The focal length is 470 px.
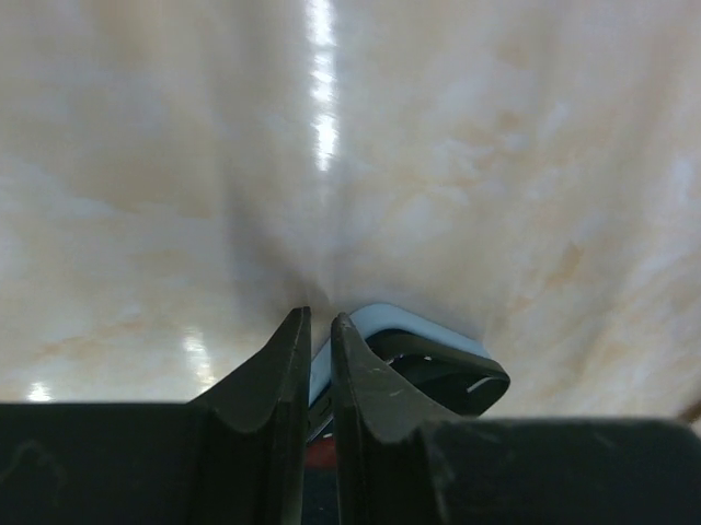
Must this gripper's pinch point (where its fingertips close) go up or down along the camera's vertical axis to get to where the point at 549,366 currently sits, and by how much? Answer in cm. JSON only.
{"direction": "down", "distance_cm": 3.0}

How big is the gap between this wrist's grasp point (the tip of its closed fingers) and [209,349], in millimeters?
34

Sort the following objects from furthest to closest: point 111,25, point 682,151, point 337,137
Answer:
point 682,151 > point 337,137 > point 111,25

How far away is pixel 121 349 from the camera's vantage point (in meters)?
0.131

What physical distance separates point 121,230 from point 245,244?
0.105 ft

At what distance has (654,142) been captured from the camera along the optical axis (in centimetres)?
16.9

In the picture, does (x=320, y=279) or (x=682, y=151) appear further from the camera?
(x=682, y=151)

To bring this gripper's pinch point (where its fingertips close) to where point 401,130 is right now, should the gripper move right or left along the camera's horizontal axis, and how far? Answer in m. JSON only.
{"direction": "right", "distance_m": 0.024}

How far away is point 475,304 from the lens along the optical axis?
0.181 metres

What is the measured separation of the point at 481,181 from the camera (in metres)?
0.148

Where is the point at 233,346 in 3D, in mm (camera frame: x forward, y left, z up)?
(147, 37, -26)

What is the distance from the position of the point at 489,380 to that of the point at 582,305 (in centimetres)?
6.7

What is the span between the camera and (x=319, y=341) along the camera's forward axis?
0.160 metres

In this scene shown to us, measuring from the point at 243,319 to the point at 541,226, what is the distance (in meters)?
0.108

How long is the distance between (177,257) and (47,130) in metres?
0.042

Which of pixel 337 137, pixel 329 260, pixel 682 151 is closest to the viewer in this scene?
pixel 337 137

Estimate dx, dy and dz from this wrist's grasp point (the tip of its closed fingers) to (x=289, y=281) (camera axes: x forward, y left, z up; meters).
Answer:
(-0.008, 0.008, 0.014)

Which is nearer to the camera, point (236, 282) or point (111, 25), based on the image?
point (111, 25)

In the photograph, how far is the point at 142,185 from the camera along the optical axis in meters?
0.108

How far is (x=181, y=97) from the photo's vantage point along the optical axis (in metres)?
0.101

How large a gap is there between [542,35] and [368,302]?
92 mm

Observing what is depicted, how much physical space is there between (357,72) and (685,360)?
0.277 m

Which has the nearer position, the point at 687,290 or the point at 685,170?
the point at 685,170

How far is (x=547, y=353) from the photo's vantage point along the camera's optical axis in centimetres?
22.3

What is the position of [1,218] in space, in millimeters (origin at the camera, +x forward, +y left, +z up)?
(99, 78, 10)

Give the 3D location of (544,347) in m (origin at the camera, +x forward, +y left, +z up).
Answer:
(0.219, -0.087, -0.038)

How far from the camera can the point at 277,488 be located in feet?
0.207
